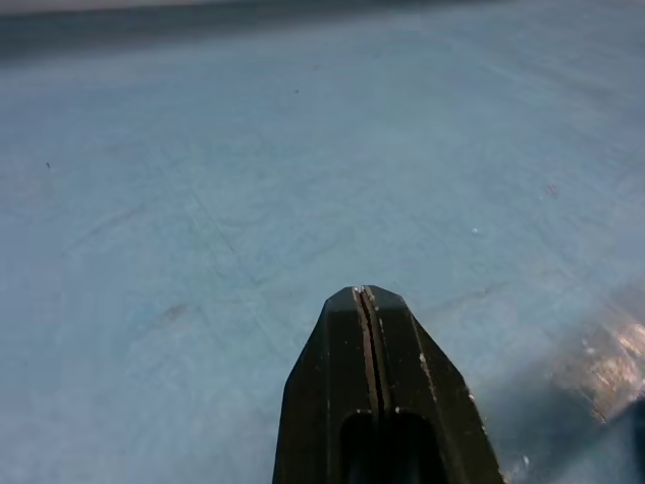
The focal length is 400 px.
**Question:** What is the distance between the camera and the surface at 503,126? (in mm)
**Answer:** 269 mm

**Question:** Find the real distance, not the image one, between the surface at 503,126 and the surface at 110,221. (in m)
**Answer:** 0.244 m

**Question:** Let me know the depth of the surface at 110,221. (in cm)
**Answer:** 17.7 cm

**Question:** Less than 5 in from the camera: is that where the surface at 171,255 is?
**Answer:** no

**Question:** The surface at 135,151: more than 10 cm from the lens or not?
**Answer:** yes

